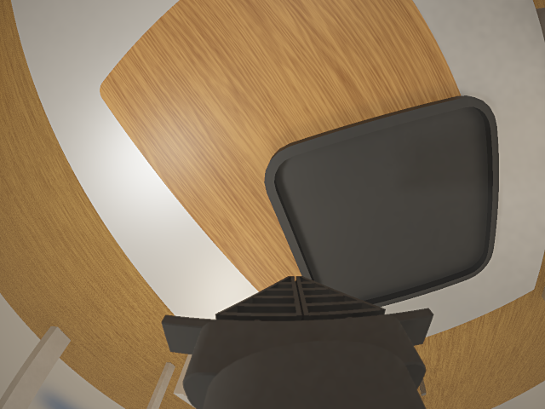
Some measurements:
### How much further along its pointing direction must the tool tip go to reach the level of the tray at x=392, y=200?
A: 172 millimetres
B: 81 millimetres
C: 368 millimetres
D: 38 millimetres
B

### How far does the tray sit to either side of the jaws?
A: right 89 millimetres
B: left 89 millimetres
A

### What move in the plane at right angles to the fingers makes the tool tip face the surface at x=354, y=106 head-on?
A: right 49 millimetres, then up 100 millimetres
B: left 49 millimetres, then down 100 millimetres
C: right 49 millimetres, then down 100 millimetres
D: left 49 millimetres, then up 100 millimetres
A

### Looking at this frame, should the TCP go left to align with the surface at x=31, y=29?
A: Yes
B: No
A

### In the direction the gripper is pointing, how far off is the surface at x=95, y=12?
A: 42 millimetres
B: 24 millimetres
C: 132 millimetres
D: 75 millimetres
D

### The surface at x=95, y=12 sits on which side of the fingers, left or right?
A: right
B: left
B

